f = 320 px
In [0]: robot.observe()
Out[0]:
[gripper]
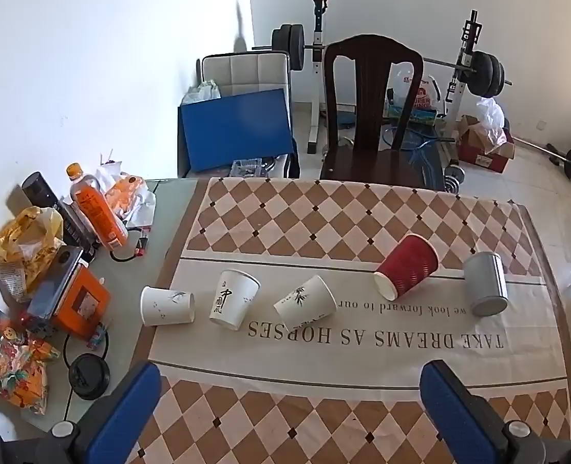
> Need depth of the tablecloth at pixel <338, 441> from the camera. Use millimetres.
about 425 mm
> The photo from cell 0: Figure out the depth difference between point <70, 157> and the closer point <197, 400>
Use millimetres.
about 194 mm
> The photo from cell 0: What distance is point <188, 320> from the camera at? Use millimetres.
about 561 mm
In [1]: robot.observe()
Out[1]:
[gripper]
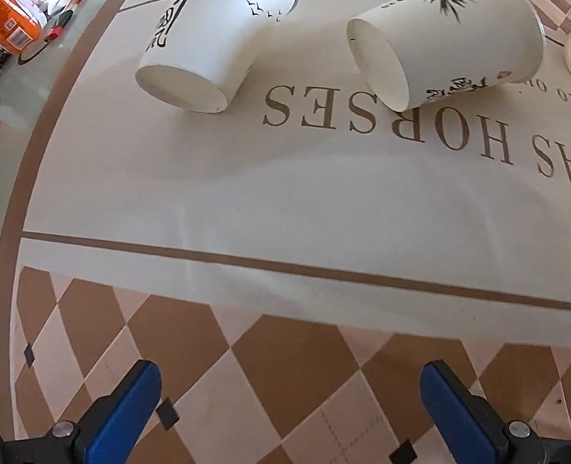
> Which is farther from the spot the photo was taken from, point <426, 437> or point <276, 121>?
point <276, 121>
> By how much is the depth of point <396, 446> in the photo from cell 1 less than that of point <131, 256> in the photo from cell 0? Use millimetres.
575 mm
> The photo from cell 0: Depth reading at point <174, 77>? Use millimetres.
about 1183 mm
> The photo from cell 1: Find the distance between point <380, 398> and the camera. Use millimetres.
about 134 mm
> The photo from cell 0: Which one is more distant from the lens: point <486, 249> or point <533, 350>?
point <486, 249>
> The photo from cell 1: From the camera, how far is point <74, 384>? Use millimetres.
about 154 mm
